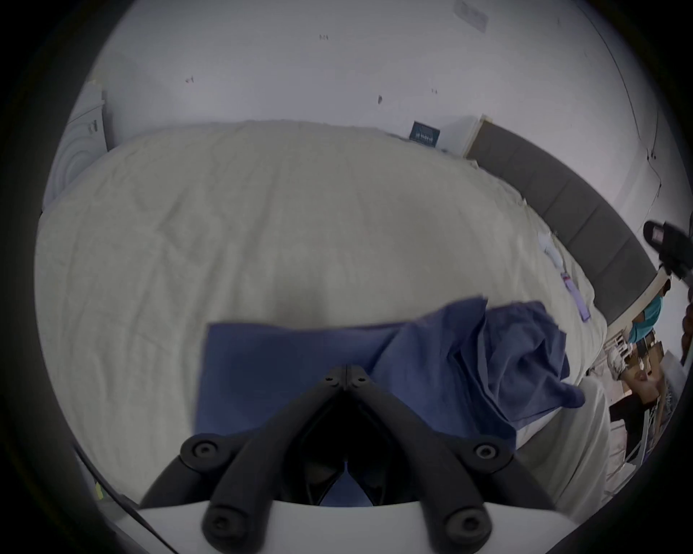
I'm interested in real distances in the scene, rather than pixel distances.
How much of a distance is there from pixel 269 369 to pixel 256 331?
3.1 centimetres

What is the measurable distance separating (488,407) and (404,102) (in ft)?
4.000

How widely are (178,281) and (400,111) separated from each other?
3.861 ft

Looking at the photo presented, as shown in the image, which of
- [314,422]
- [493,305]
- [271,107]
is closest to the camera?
[314,422]

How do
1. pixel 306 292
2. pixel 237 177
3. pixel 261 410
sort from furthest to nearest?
pixel 237 177
pixel 306 292
pixel 261 410

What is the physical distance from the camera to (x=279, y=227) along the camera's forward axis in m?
0.235

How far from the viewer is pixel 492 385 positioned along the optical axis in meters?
0.152

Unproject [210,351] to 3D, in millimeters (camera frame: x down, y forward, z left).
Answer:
(57, 129, 106)

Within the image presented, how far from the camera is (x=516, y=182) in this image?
0.633 meters

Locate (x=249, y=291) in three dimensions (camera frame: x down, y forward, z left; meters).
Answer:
(0.013, 0.176, 0.091)

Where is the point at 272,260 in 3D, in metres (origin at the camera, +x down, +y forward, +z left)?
(-0.018, 0.203, 0.078)

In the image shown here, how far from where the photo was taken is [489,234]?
14.31 inches

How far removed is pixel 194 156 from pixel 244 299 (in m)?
0.422

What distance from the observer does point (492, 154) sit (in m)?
0.738

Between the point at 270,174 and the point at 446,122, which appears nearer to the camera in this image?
the point at 270,174

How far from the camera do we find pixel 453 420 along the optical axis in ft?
0.453

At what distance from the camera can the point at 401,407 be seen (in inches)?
2.68

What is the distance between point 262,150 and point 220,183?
0.561 ft

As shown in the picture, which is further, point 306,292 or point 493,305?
point 493,305

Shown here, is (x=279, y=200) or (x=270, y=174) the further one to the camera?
(x=270, y=174)

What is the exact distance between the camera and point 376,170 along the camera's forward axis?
0.411 m

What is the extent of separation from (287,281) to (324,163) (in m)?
0.307

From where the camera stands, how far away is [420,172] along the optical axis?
18.73 inches
